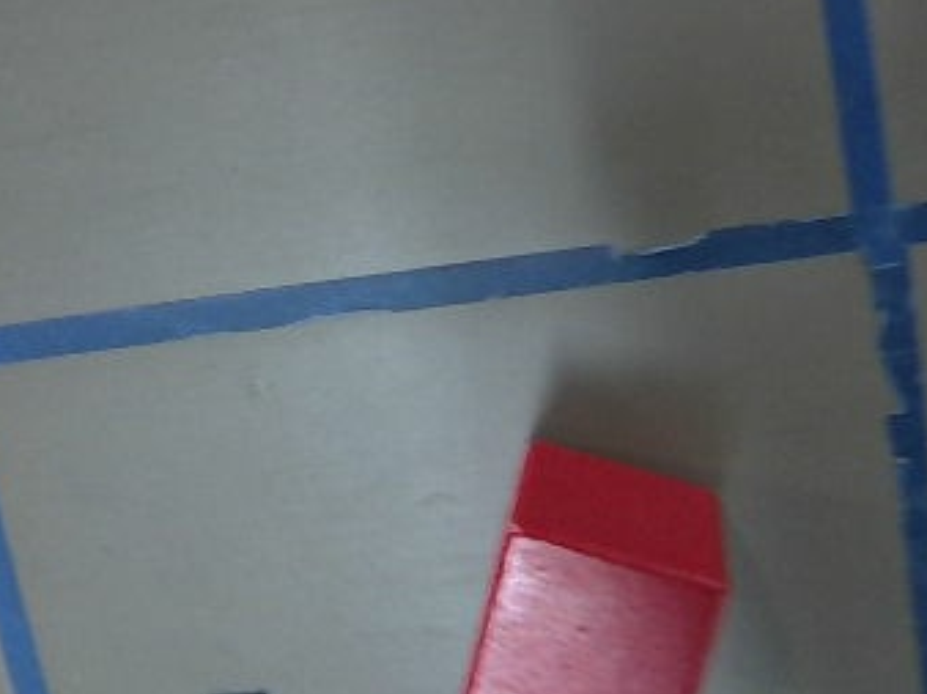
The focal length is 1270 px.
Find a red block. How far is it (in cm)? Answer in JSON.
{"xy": [610, 585], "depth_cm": 25.2}
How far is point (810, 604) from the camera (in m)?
0.29
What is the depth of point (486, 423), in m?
0.29
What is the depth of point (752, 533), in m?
0.29
